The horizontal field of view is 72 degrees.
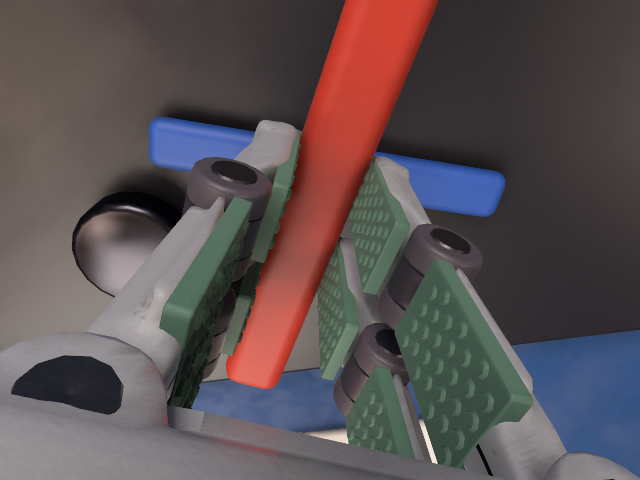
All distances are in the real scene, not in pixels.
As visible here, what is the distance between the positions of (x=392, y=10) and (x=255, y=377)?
0.422 feet

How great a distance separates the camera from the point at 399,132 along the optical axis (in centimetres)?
18.4

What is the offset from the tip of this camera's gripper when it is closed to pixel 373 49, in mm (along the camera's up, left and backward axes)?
(47, -17, 19)

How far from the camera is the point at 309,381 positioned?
0.882 ft

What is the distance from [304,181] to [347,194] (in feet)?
0.043

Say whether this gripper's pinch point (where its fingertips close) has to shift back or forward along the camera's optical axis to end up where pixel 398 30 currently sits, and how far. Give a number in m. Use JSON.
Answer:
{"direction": "back", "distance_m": 0.021}

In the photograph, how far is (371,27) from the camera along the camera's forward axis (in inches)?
4.25

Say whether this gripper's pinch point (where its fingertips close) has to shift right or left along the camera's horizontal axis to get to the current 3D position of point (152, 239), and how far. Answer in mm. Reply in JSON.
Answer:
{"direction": "left", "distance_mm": 68}

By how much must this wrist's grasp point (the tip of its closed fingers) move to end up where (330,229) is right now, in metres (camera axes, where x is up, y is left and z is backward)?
(0.003, -0.006, -0.006)

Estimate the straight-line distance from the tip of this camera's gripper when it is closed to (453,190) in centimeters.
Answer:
8.4

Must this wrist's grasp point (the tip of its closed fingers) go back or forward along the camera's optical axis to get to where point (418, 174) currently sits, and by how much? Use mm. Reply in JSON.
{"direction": "forward", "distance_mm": 52}

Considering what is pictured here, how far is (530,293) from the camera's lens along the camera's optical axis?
0.738 ft

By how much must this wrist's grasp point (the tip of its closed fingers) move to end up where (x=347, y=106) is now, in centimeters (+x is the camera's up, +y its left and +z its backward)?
(3.5, -1.0, 1.2)

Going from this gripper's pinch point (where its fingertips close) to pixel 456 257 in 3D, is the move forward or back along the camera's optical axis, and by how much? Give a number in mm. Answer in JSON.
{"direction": "back", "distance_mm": 42}

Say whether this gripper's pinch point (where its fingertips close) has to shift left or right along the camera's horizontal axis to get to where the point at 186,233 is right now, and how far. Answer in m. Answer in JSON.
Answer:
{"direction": "left", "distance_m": 0.019}

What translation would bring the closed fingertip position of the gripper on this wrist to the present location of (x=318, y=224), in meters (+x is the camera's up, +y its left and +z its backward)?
(0.004, -0.003, -0.005)

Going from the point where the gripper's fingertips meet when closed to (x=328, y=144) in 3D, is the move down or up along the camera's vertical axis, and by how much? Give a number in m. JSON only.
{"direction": "up", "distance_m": 0.026}

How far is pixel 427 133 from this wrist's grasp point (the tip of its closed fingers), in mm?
85

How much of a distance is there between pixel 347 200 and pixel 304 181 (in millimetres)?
14

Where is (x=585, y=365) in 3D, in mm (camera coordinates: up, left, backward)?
(-75, -159, -264)
